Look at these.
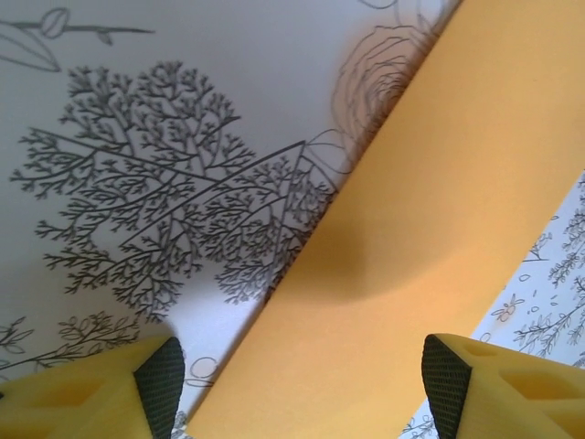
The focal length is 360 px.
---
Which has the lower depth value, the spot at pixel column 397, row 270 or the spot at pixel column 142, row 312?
The spot at pixel column 142, row 312

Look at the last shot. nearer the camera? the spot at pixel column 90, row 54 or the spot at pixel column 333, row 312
The spot at pixel column 90, row 54

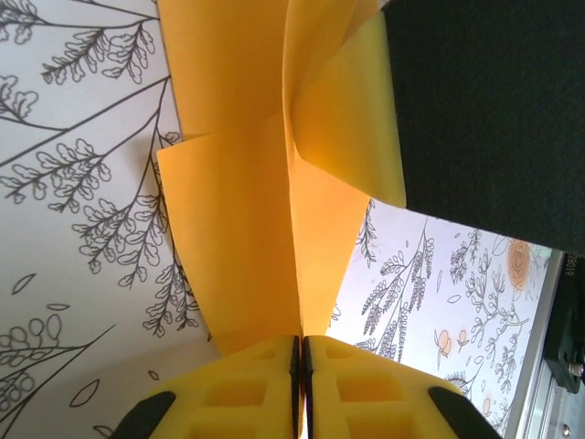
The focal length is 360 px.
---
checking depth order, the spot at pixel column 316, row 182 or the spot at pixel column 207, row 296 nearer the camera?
The spot at pixel column 207, row 296

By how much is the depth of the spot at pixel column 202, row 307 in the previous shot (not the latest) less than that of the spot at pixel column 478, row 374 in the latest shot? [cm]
10.5 cm

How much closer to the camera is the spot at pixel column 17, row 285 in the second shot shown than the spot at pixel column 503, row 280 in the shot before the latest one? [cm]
7.1 cm

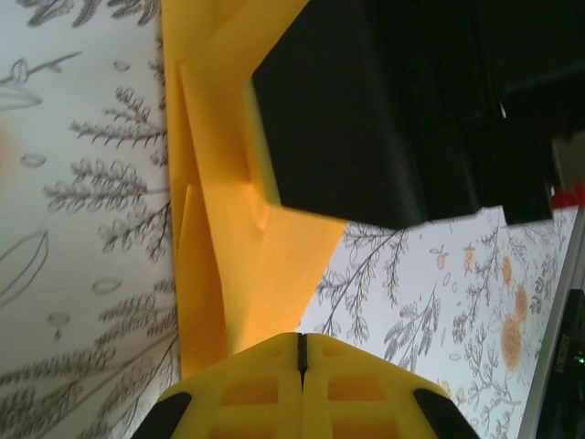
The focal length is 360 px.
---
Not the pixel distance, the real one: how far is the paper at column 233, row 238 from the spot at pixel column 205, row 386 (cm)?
6.2 cm

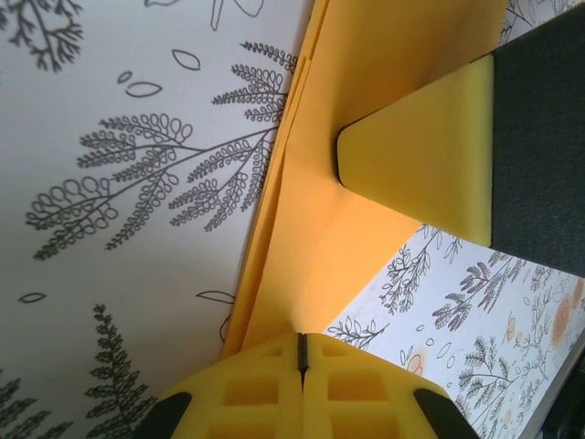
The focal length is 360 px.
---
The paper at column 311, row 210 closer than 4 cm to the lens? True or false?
False

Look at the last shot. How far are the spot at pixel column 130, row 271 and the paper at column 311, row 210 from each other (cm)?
4.4 cm

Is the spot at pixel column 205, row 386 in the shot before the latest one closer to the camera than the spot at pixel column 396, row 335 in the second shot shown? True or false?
True

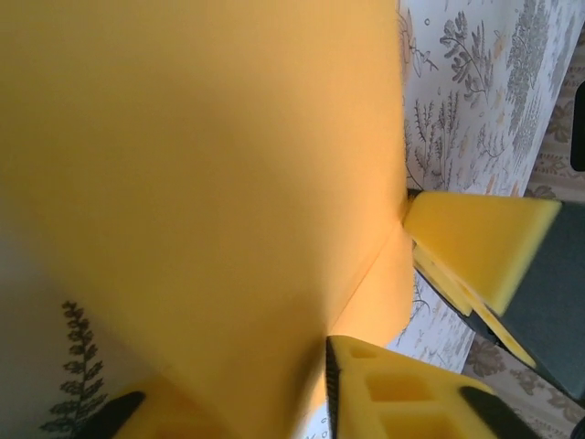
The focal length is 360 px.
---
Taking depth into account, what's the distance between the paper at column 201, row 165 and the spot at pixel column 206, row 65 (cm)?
1.9 cm

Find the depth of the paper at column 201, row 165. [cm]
7.1 cm

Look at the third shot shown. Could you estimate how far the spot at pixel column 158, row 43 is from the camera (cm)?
11.4 cm

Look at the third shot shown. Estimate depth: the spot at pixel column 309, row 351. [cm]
7.9 cm

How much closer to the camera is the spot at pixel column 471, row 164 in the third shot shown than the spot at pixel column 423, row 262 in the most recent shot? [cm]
8.5 cm

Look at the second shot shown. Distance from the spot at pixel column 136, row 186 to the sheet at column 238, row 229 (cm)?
2.7 cm

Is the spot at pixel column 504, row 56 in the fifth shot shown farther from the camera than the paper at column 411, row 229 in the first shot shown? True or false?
True

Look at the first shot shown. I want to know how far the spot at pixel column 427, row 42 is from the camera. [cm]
9.5 cm

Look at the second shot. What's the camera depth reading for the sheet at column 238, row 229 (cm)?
9.5 cm

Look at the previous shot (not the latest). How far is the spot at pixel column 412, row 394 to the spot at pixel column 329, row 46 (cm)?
7.7 cm

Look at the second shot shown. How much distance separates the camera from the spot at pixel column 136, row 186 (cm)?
8.4 cm

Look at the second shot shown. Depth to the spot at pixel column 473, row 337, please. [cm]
19.5 cm

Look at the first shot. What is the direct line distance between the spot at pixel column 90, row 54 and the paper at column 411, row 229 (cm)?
9.4 cm

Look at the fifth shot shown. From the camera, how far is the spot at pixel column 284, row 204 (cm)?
9.4 cm

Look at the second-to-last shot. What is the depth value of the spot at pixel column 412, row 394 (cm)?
6.2 cm

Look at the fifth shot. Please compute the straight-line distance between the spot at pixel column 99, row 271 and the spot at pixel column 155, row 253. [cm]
1.0 cm

